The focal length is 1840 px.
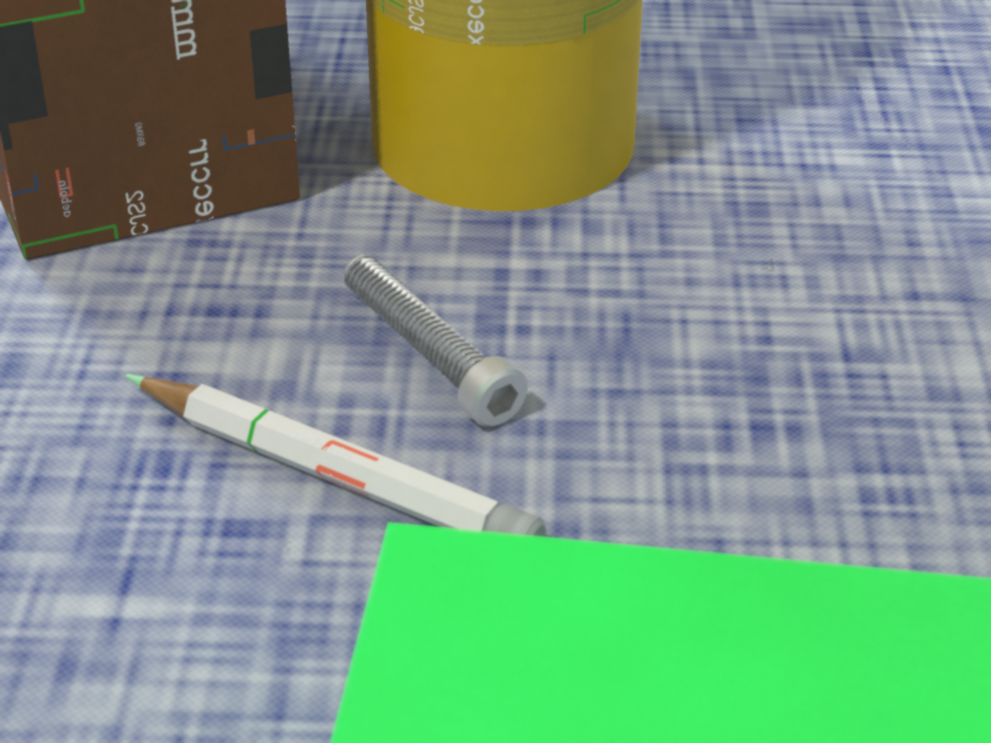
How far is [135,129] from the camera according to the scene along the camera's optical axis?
0.373 m

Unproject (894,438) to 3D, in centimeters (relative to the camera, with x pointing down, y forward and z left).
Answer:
(1.2, 33.6, -7.3)

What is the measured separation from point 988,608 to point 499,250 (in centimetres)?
18.4

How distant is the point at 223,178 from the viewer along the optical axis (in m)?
0.388

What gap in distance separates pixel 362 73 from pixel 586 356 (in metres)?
0.123

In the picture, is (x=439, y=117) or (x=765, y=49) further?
(x=765, y=49)

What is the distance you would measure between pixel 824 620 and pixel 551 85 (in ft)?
0.612

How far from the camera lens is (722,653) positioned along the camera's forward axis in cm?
21.3

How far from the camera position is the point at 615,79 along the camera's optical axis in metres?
0.389

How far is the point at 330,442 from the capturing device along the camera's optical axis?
0.323 meters

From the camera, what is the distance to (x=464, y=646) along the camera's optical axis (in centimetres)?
21.3

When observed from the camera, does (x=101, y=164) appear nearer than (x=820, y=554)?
No

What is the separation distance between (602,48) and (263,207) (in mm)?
81

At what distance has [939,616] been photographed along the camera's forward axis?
218mm

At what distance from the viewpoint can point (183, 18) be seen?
0.363 m

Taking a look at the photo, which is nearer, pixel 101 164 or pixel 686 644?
pixel 686 644

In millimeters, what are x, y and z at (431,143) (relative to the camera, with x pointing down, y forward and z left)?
(-49, 391, 14)
